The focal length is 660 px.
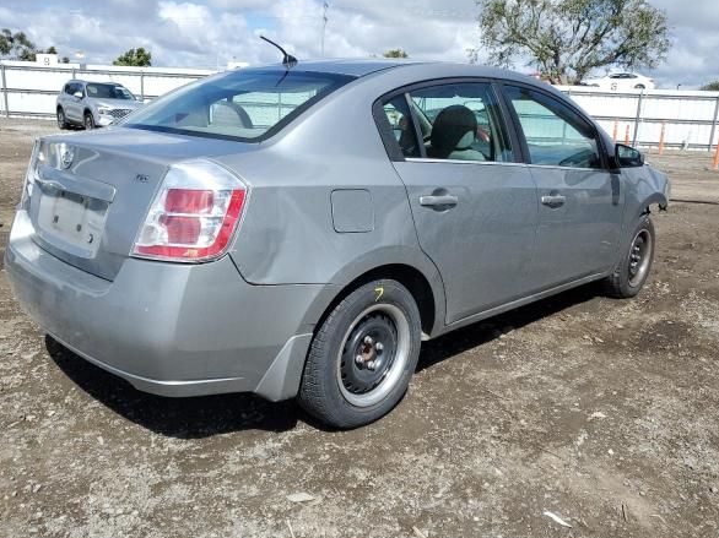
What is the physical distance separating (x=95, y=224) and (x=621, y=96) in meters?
26.3

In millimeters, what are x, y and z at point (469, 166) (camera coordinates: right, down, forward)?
(562, -528, 3352)

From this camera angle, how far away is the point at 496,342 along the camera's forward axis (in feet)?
14.0

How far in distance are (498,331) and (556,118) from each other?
1473 millimetres

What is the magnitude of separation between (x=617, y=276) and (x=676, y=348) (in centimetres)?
84

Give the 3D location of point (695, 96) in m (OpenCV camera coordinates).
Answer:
(13.09, -6.75, 25.46)

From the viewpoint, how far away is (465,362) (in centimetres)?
394

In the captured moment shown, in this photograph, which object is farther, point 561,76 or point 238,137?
point 561,76

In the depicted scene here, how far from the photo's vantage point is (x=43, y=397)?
10.6 feet

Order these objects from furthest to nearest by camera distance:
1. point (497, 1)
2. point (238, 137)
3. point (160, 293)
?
point (497, 1) → point (238, 137) → point (160, 293)

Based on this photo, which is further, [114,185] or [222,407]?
[222,407]

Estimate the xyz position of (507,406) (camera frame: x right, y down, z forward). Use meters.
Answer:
(0.77, 0.71, 3.40)

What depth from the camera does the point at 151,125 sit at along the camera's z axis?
128 inches

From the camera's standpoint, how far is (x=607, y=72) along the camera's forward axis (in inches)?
1747

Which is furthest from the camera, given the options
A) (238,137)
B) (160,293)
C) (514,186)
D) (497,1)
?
(497,1)

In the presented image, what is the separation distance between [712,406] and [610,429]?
28.7 inches

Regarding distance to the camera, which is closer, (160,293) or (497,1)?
(160,293)

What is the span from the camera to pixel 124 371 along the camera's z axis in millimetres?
2538

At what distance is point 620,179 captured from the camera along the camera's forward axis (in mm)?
4562

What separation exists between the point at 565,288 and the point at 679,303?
61.3 inches

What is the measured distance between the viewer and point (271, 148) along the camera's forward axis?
2.63 metres

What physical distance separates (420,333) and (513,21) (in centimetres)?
4445

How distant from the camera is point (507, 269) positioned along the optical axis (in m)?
3.65
